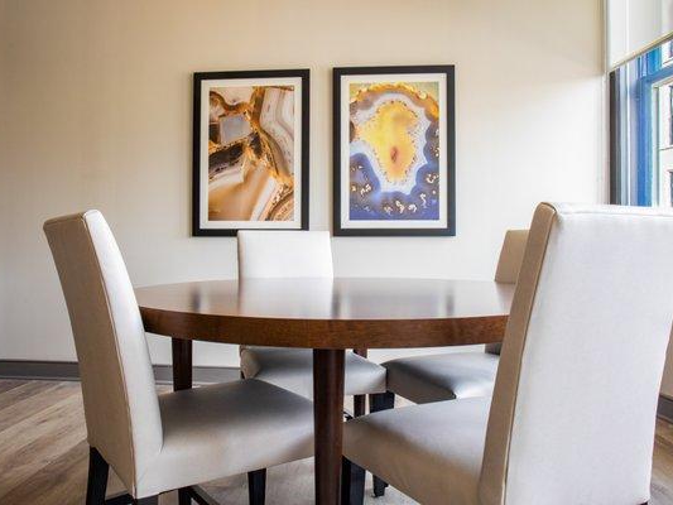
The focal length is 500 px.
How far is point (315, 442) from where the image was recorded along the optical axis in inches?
39.5

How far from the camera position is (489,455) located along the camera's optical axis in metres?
0.76

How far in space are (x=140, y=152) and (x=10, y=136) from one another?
0.88 metres

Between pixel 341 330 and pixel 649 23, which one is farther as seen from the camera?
pixel 649 23

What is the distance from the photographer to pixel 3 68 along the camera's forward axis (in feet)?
10.8

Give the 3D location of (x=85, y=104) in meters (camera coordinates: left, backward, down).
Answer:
(1.60, -3.24, -0.94)

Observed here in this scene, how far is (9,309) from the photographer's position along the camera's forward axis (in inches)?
129

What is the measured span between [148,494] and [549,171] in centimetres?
274

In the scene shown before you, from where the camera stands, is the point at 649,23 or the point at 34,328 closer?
the point at 649,23

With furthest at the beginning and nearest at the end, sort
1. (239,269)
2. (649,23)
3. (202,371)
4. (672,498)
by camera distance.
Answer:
(202,371), (649,23), (239,269), (672,498)

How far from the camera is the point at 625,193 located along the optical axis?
281 cm

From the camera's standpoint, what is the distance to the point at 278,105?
3.08 m

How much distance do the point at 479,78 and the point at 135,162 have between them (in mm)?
2172

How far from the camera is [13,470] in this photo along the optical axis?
1.95 m

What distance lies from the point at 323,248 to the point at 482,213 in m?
1.16

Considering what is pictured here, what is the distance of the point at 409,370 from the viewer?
5.30 ft

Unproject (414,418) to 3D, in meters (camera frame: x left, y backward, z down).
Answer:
(-0.16, -1.04, 0.34)

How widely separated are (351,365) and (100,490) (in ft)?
2.71

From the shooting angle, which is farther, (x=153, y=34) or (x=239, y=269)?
(x=153, y=34)

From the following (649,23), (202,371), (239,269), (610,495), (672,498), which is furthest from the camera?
(202,371)

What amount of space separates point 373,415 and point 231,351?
2.15 metres

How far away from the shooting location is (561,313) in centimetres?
71

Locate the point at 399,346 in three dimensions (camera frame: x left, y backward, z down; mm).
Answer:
(-111, -886, 165)
